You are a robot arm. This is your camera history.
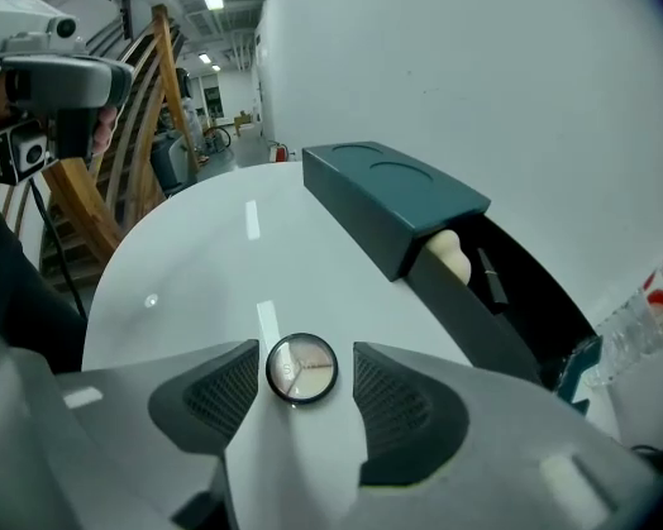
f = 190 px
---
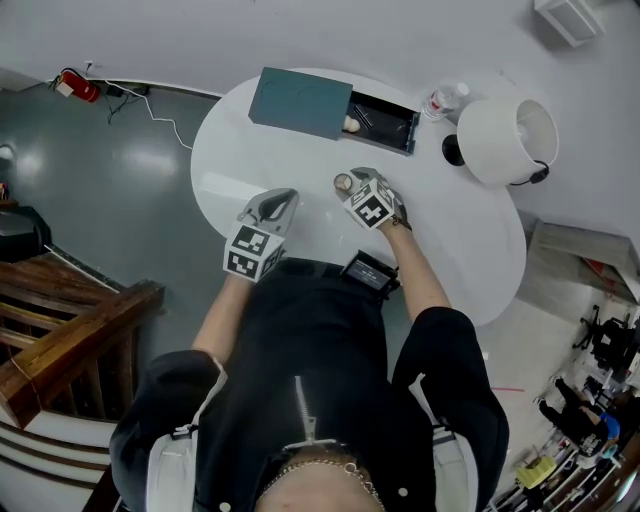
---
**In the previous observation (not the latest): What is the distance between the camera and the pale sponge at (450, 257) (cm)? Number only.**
16.4

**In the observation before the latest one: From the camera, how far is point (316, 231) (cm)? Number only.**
24.3

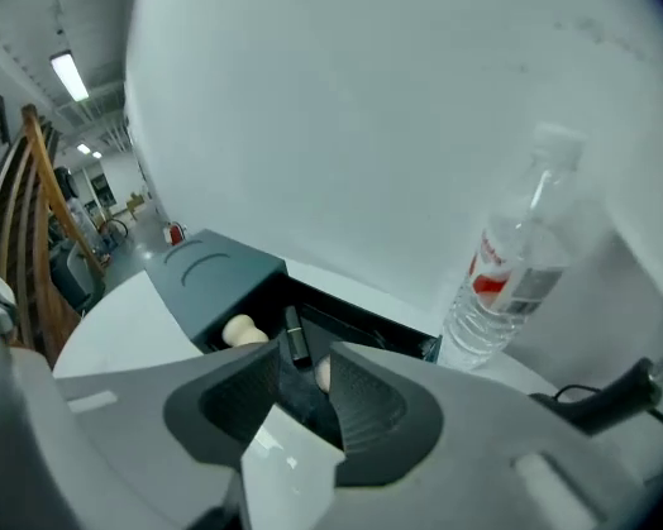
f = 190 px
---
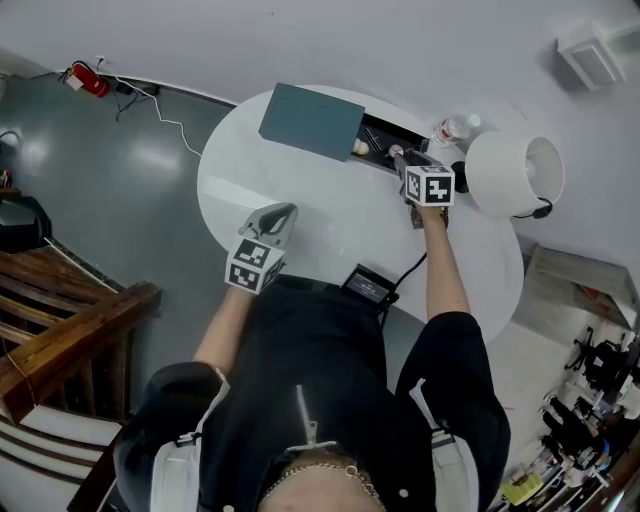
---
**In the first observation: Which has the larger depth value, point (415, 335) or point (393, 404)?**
point (415, 335)

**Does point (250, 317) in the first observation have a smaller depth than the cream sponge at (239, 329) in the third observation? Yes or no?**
Yes.

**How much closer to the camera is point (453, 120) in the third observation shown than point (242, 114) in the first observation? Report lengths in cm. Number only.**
382.6

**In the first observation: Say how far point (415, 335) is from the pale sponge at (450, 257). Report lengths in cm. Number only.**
7.6

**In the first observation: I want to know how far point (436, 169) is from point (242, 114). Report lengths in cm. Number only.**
598.0

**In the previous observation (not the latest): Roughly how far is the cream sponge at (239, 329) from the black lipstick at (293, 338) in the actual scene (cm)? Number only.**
6.1

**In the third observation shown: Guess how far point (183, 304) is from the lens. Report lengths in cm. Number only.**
19.4

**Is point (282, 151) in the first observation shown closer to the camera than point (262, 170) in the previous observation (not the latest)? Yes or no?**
No.

